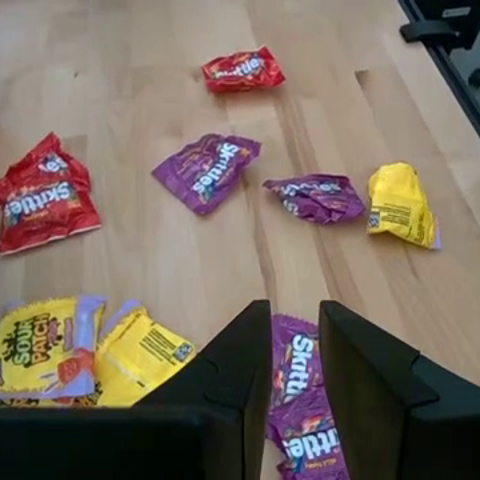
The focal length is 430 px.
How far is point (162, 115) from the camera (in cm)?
43.4
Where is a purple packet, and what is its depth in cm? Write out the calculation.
Pixel: (199, 172)
Endpoints: (177, 196), (237, 136)
Size in the image = sqrt((237 - 177)^2 + (196 - 136)^2) = 85 px
Real size ≈ 7.8 cm
Distance = focal length * real size / size in the image = 430 * 7.8 / 85 = 39.5 cm
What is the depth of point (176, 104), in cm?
44.2
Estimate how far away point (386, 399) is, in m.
0.07
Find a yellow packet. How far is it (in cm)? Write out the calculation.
Pixel: (400, 214)
Endpoints: (404, 164), (404, 239)
Size in the image = 239 - 164 = 75 px
Real size ≈ 6.3 cm
Distance = focal length * real size / size in the image = 430 * 6.3 / 75 = 36.1 cm
